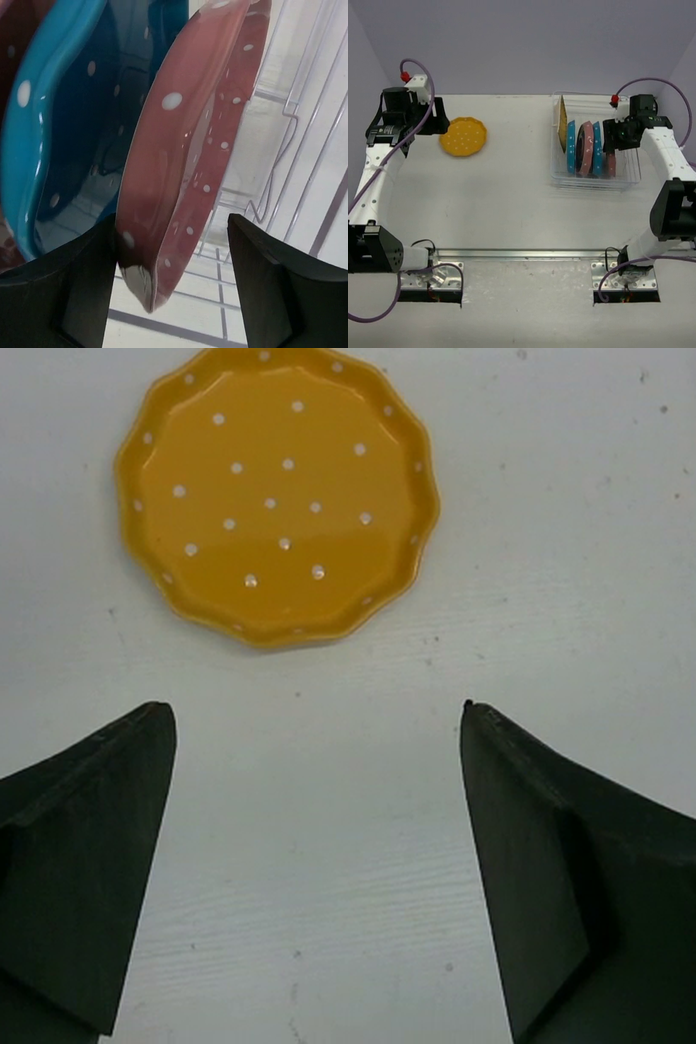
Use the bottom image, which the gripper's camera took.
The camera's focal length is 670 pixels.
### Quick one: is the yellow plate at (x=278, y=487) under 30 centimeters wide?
Yes.

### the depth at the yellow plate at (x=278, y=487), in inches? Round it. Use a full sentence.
Measured from the camera, the yellow plate at (x=278, y=487) is 16 inches away.

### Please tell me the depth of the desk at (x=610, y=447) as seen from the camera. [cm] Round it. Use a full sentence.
The desk at (x=610, y=447) is at a depth of 45 centimeters.

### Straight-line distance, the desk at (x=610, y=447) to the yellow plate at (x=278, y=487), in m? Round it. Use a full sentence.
Taking depth into account, the desk at (x=610, y=447) and the yellow plate at (x=278, y=487) are 0.23 meters apart.

